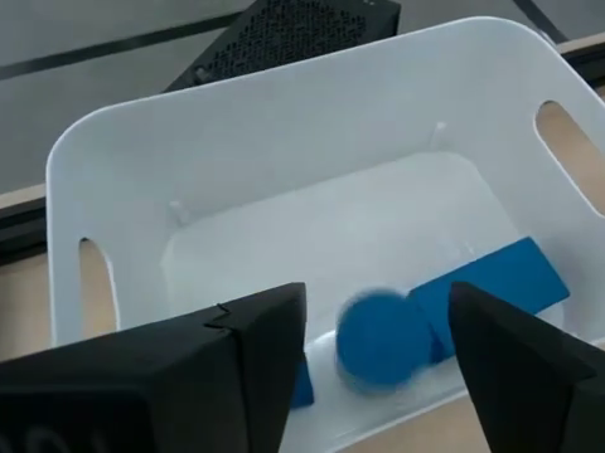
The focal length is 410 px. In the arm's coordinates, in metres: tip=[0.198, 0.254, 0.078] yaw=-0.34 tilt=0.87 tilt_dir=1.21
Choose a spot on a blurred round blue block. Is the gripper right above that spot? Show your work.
Blurred round blue block: at (376, 339)
Spot straight below the gripper: (369, 329)
Error right in the image ≈ 0.002 m
Error up in the image ≈ -0.002 m
Image right, in the arm's axes = (cos(yaw), sin(yaw)) = (cos(-0.34), sin(-0.34)) = (0.943, -0.333)
Image up, in the arm's axes = (-sin(yaw), cos(yaw)) = (0.333, 0.943)
Move = error right × image right + error up × image up = 0.002 × (0.943, -0.333) + (-0.002) × (0.333, 0.943) = (0.001, -0.003) m
Goal = tip + move = (0.198, 0.254) + (0.001, -0.003) = (0.199, 0.251) m
Length of the move = √(0.001² + (-0.003)²) = 0.003 m
Lined up (within 0.02 m)? 0.003 < 0.02, so yes
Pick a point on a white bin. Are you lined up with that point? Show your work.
White bin: at (122, 151)
Spot straight below the gripper: (369, 329)
Error right in the image ≈ -0.094 m
Error up in the image ≈ 0.068 m
Image right, in the arm's axes = (cos(yaw), sin(yaw)) = (cos(-0.34), sin(-0.34)) = (0.943, -0.333)
Image up, in the arm's axes = (-sin(yaw), cos(yaw)) = (0.333, 0.943)
Move = error right × image right + error up × image up = -0.094 × (0.943, -0.333) + 0.068 × (0.333, 0.943) = (-0.066, 0.095) m
Goal = tip + move = (0.198, 0.254) + (-0.066, 0.095) = (0.132, 0.349) m
Length of the move = √((-0.066)² + 0.095²) = 0.116 m
Lined up (within 0.02 m)? 0.116 ≥ 0.02, so no
